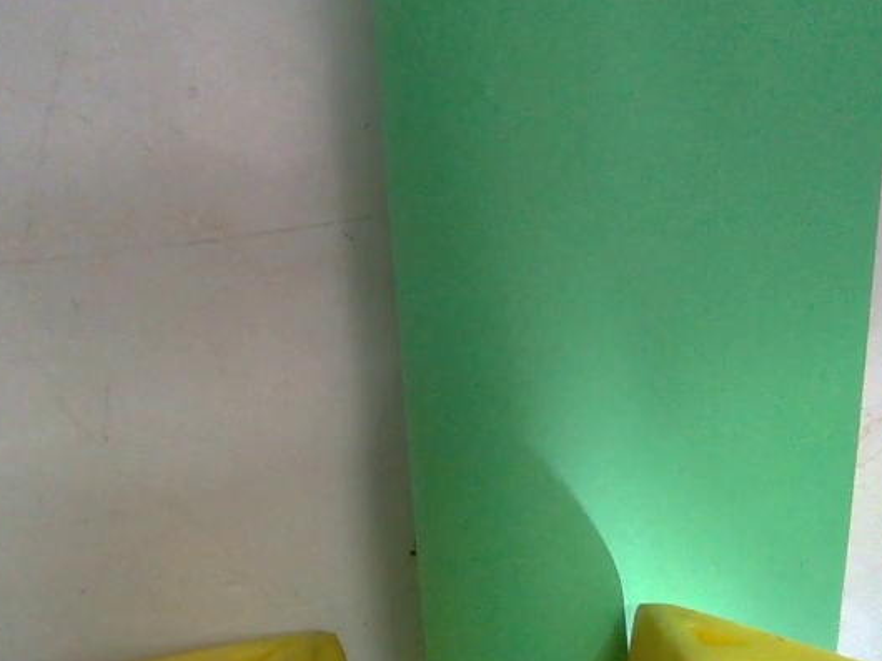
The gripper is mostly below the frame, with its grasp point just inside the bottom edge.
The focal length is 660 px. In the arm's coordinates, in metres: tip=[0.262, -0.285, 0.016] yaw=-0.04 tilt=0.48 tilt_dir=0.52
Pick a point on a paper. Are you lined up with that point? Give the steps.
Paper: at (588, 548)
Going straight down, the gripper lands at: (466, 639)
Gap right in the picture ≈ 0.014 m
Gap up in the picture ≈ 0.015 m
Picture right, in the arm's axes = (cos(yaw), sin(yaw)) = (cos(-0.04), sin(-0.04)) = (0.999, -0.040)
Picture up, in the arm's axes = (-sin(yaw), cos(yaw)) = (0.040, 0.999)
Move = gap right × picture right + gap up × picture up = 0.014 × (0.999, -0.040) + 0.015 × (0.040, 0.999) = (0.015, 0.014) m
New position = tip + move = (0.262, -0.285) + (0.015, 0.014) = (0.277, -0.271) m
Length of the move = √(0.015² + 0.014²) = 0.021 m
Lined up (within 0.02 m)? 0.021 ≥ 0.02, so no
